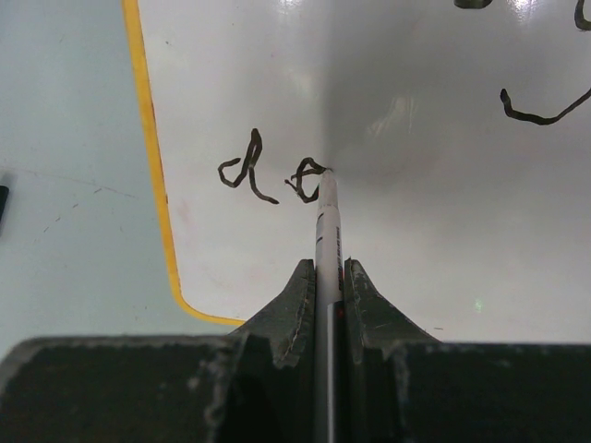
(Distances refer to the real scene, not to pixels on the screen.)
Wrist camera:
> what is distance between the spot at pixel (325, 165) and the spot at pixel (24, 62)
0.283 m
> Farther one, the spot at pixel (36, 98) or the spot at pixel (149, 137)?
The spot at pixel (36, 98)
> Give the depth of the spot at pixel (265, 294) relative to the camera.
0.252 m
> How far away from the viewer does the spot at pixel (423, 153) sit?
0.176 m
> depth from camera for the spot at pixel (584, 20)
0.133 m
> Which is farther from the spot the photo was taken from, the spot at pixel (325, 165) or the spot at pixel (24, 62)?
The spot at pixel (24, 62)
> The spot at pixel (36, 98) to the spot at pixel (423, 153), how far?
0.305 m
